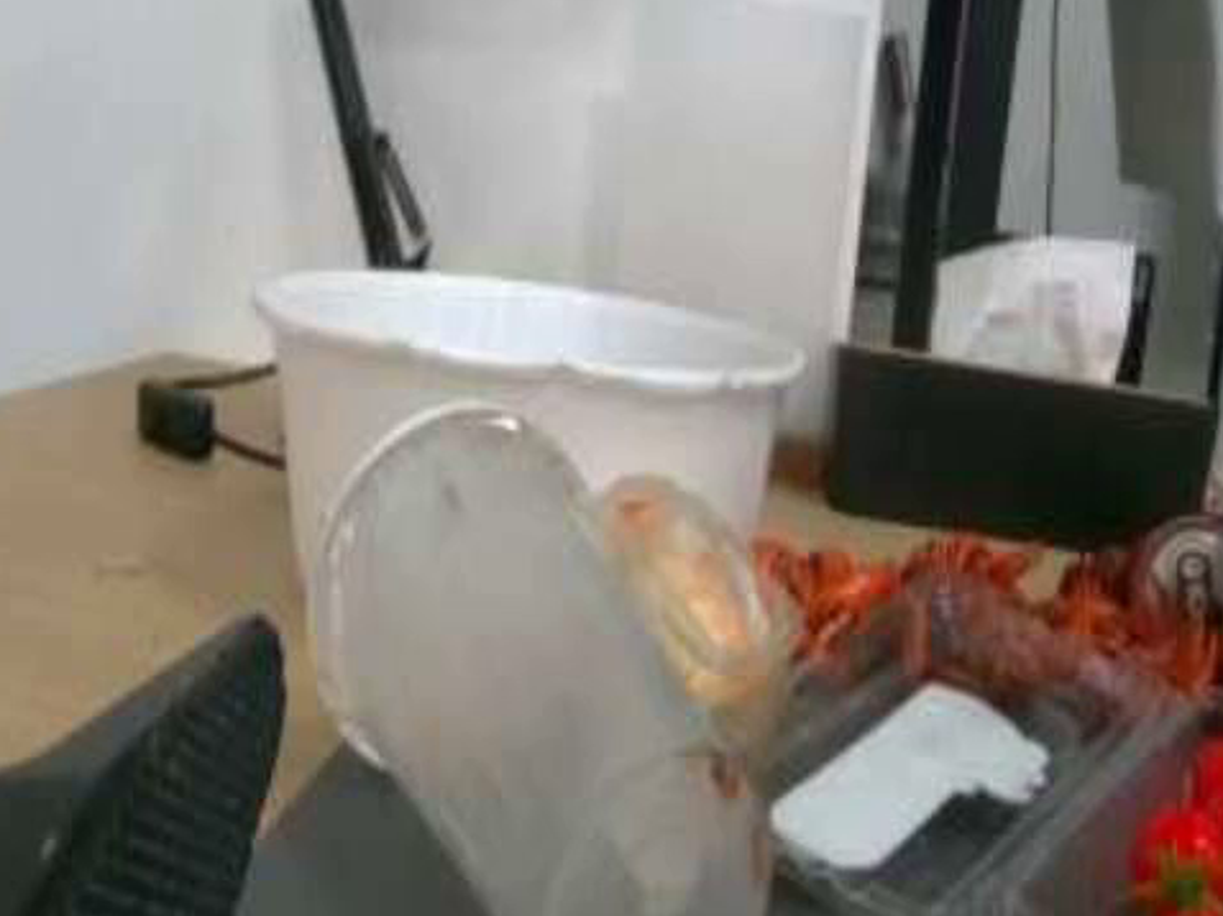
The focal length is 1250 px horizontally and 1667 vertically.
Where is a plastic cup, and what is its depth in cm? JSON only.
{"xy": [502, 674], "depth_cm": 27.8}
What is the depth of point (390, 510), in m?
0.325
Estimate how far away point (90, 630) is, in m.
0.444
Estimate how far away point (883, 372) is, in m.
0.724
